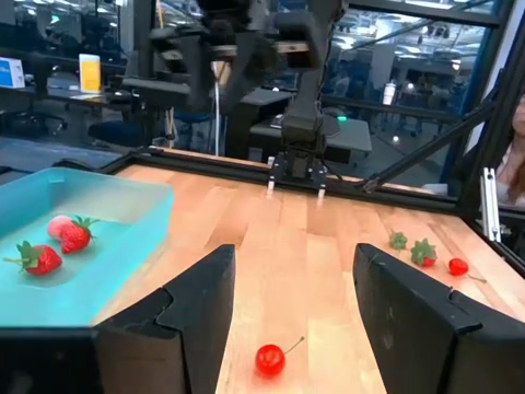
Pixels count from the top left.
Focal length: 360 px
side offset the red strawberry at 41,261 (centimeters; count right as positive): -25
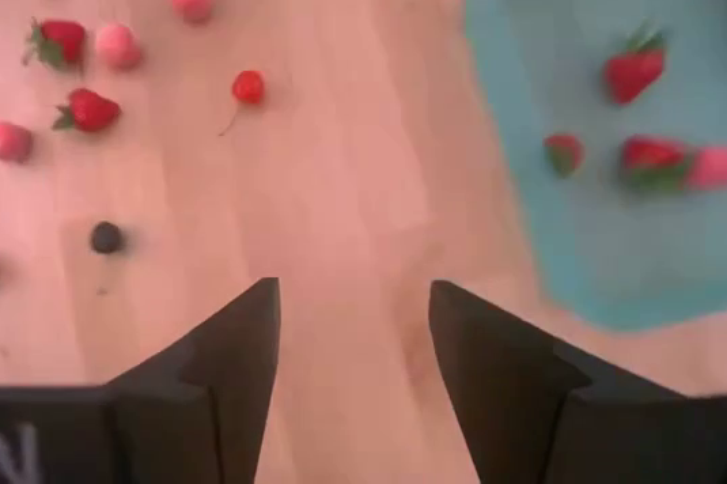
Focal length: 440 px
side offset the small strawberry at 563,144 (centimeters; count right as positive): +16
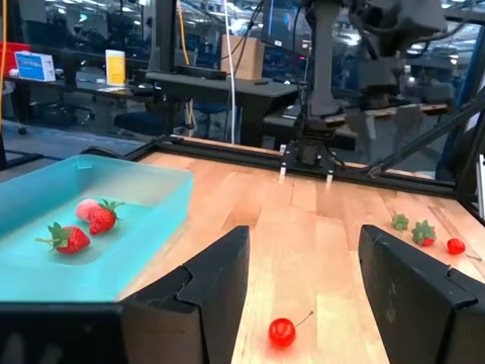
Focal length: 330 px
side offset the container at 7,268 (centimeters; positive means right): -24
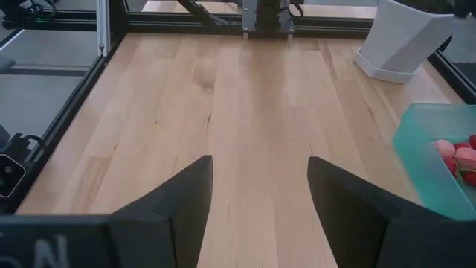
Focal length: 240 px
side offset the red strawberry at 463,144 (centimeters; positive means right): +34
